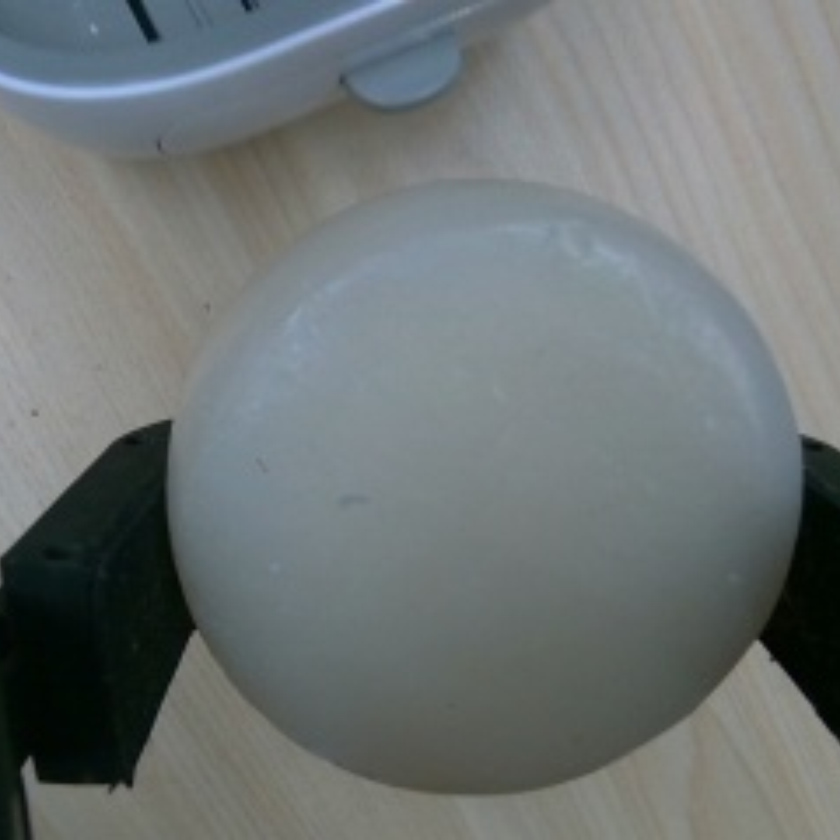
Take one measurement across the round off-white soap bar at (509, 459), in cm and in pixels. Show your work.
Real size ~ 6.3 cm
Edge pixels: (260, 708), (701, 268)
Apparent size = sqrt((701 - 260)**2 + (708 - 268)**2) = 623 px
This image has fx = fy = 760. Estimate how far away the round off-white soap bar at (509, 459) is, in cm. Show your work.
Distance = focal length * real size / apparent size = 760 * 6.3 / 623 = 7.7 cm
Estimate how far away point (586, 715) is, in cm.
8.0
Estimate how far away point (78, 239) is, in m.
0.157
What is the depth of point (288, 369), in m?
0.070
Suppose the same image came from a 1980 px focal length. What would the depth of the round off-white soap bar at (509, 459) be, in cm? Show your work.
Distance = focal length * real size / apparent size = 1980 * 6.3 / 623 = 20.0 cm
